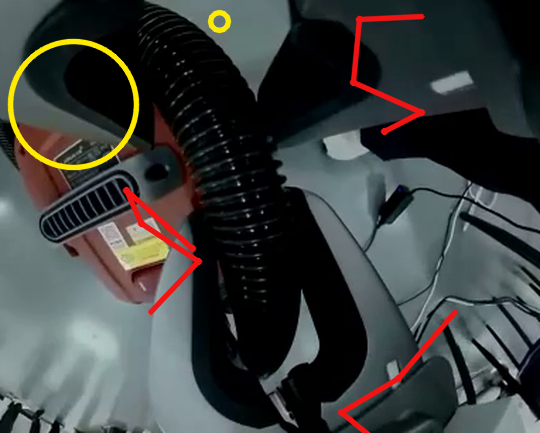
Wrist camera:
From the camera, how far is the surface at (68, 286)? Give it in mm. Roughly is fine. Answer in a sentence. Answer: The surface at (68, 286) is at a depth of 581 mm.
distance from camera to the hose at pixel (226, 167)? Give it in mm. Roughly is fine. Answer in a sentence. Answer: The camera is separated from the hose at pixel (226, 167) by 76 mm.
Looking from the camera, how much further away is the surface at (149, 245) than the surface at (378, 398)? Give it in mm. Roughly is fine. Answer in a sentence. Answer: Depth-wise, the surface at (149, 245) exceeds the surface at (378, 398) by 95 mm.
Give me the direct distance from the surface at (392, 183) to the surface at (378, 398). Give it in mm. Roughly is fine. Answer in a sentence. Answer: The real-world distance between the surface at (392, 183) and the surface at (378, 398) is approximately 702 mm.
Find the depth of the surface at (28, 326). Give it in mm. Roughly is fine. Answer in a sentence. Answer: From the lens, the surface at (28, 326) is about 598 mm away.
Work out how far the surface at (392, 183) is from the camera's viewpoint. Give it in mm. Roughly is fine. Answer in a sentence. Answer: Seen from the camera, the surface at (392, 183) lies at a depth of 672 mm.
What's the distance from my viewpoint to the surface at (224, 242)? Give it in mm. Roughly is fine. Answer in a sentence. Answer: The scene depth at the surface at (224, 242) is 101 mm.
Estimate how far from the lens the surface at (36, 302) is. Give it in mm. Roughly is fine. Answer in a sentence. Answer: The camera is separated from the surface at (36, 302) by 567 mm.
